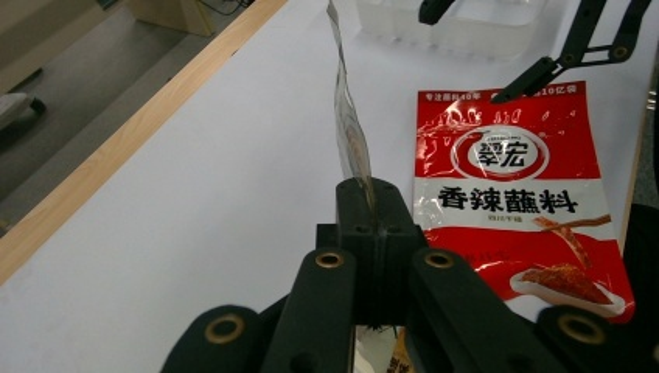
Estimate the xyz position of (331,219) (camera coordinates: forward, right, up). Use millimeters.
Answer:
(325, 2, -32)

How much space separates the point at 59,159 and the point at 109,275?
1339 millimetres

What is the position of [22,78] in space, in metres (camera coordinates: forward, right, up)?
(1.107, -1.015, 0.357)

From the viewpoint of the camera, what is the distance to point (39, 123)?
147.3cm

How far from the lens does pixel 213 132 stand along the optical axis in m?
0.415

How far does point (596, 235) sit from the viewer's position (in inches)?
10.37

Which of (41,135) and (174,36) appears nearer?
(41,135)

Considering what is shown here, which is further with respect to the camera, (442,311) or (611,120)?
(611,120)

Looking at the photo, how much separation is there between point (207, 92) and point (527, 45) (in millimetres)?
406

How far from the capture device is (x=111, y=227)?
36.2 centimetres

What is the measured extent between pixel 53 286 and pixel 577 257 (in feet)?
1.549

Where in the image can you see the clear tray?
(457, 24)

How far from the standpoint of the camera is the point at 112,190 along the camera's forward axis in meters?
0.391

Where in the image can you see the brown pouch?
(352, 132)

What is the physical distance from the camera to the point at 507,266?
0.254 metres

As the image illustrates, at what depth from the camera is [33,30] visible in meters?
1.088

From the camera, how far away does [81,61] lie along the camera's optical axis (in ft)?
5.544

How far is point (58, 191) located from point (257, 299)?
0.331 m

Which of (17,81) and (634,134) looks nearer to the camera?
(634,134)
